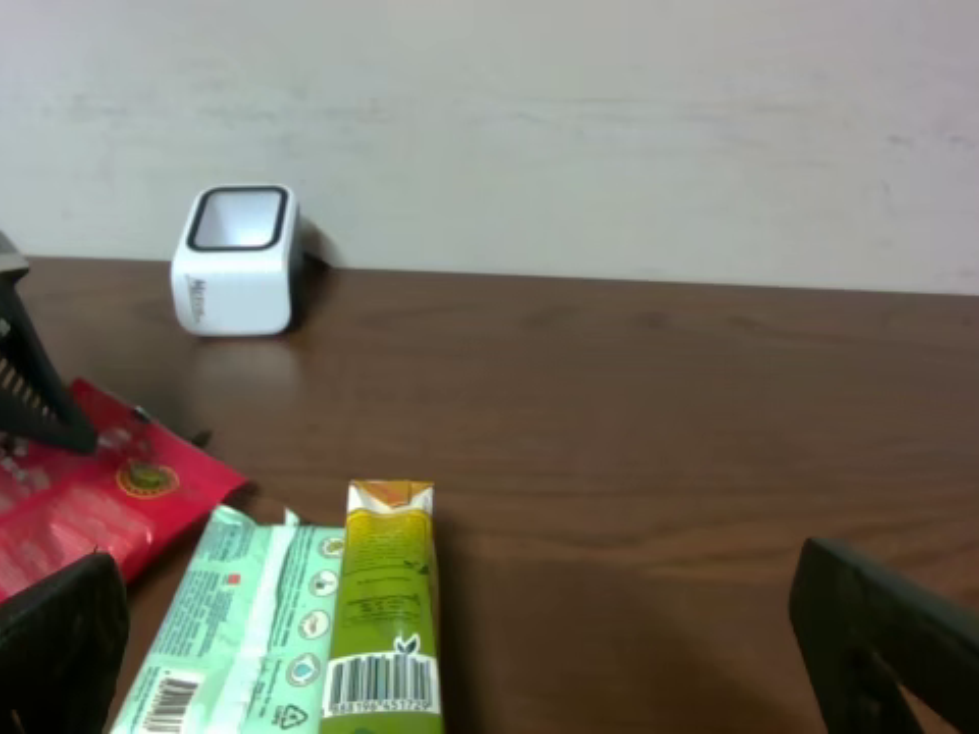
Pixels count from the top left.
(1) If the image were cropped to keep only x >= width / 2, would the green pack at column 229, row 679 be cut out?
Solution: Yes.
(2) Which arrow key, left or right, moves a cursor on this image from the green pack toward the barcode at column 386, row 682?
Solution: Right.
